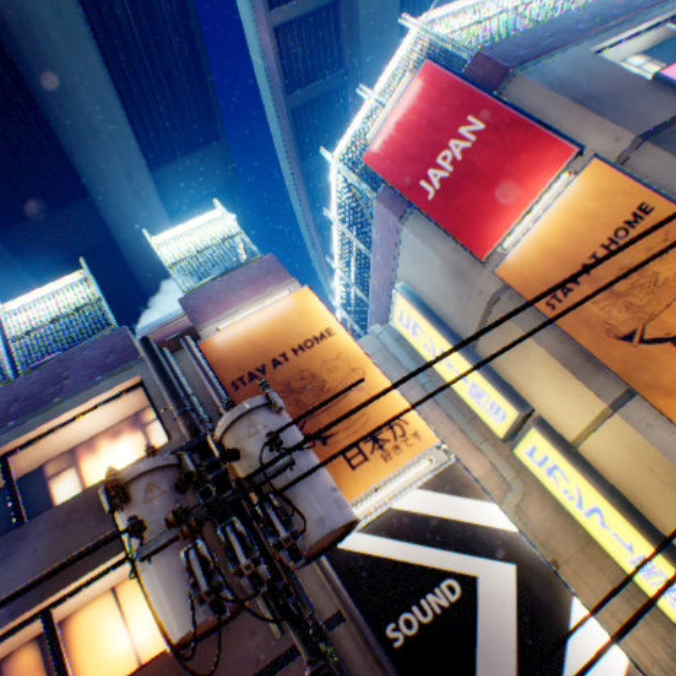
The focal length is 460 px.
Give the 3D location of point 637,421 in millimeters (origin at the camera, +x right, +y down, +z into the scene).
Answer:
(5188, 1481, 8181)

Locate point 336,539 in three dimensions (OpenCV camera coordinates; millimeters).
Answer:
(-23, 2113, 4764)

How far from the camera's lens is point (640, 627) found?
950 centimetres

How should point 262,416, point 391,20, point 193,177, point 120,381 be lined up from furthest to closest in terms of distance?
point 193,177, point 391,20, point 120,381, point 262,416

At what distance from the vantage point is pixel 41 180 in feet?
62.3

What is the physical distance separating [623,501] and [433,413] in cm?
456

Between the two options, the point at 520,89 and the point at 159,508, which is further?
the point at 520,89

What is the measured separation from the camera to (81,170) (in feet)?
59.9

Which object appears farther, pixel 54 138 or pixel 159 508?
pixel 54 138

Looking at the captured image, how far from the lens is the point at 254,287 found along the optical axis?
1033 centimetres

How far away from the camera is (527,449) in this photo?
10.8m

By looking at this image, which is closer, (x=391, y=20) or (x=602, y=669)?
(x=602, y=669)

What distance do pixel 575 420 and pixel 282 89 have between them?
62.5ft

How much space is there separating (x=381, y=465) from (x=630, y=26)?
444 inches

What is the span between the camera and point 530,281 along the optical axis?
30.3 feet

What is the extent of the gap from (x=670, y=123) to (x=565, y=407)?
5.52 m

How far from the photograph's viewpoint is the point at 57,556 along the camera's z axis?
23.4ft

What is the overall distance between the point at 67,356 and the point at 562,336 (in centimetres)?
988

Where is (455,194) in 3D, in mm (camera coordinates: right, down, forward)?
(2529, -3088, 10298)

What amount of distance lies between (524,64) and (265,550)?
35.3ft

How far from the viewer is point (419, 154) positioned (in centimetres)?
1090

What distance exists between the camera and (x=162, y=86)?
64.5 ft

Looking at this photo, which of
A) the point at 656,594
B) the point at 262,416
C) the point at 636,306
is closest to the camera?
the point at 656,594
